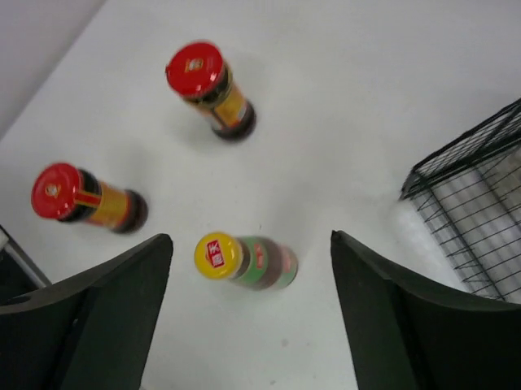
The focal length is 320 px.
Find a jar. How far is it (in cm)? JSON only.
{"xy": [199, 75], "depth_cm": 33.1}
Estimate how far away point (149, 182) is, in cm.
47.6
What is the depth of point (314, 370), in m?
0.35
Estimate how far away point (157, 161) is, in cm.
48.2
